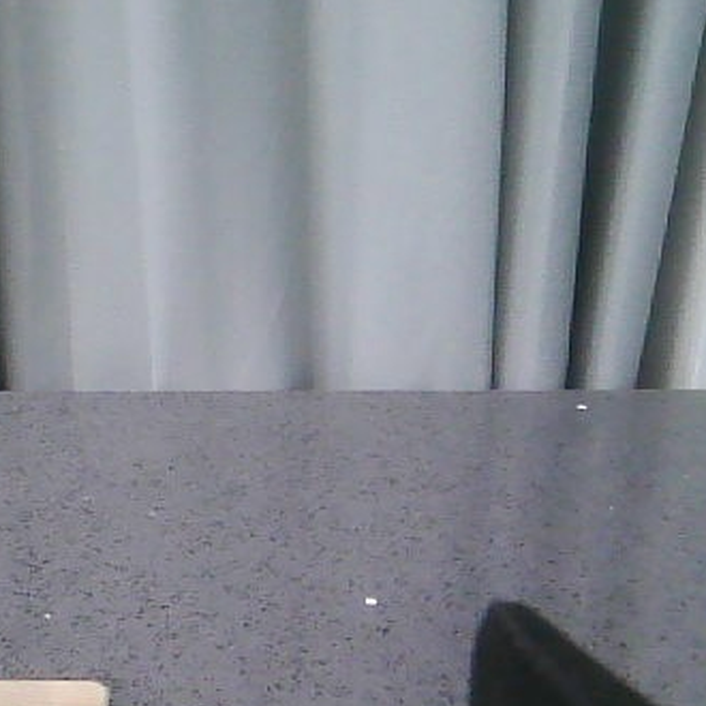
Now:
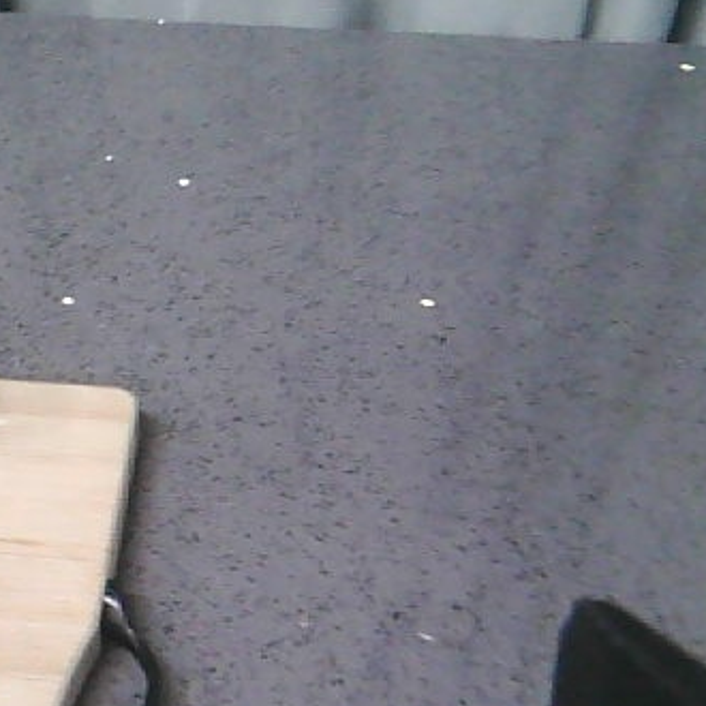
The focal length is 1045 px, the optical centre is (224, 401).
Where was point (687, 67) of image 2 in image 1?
[582, 407]
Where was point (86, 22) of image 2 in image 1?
[69, 395]
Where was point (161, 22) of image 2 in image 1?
[133, 392]
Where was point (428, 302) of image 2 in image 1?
[372, 601]
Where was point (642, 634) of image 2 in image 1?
on the gripper
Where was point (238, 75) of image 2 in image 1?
[198, 429]
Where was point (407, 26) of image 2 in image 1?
[342, 386]
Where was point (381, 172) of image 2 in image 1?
[324, 498]
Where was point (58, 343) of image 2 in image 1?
[38, 651]
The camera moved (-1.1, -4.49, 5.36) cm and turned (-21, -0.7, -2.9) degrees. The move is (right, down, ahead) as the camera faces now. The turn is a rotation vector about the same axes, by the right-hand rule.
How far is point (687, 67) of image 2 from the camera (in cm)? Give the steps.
In image 1: (582, 407)
Lens distortion: small
Without the rotation = (582, 407) rotated by (21, 0.7, 2.9) degrees = (630, 27)
Parallax in x = 630 − 687 = -57 px
Pixels from centre = 630 − 224 = 406 px
Depth = (focal length × move right − pixels from centre × move ahead) ÷ parallax = (1045 × (-1.1) − 406 × 5.36) ÷ (-57) = (-1149.5 − 2176.16) ÷ (-57) = -3325.66 ÷ (-57) = 58.3 cm
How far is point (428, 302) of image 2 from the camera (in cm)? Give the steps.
In image 1: (372, 601)
Lens distortion: small
Without the rotation = (372, 601) rotated by (21, 0.7, 2.9) degrees = (384, 221)
Parallax in y = 221 − 302 = -81 px
Pixels from centre = 221 − 401 = -180 px
Depth = (focal length × move down − pixels from centre × move ahead) ÷ parallax = (1045 × (-4.49) − (-180) × 5.36) ÷ (-81) = (-4692.05 − (-964.8)) ÷ (-81) = -3727.25 ÷ (-81) = 46.0 cm
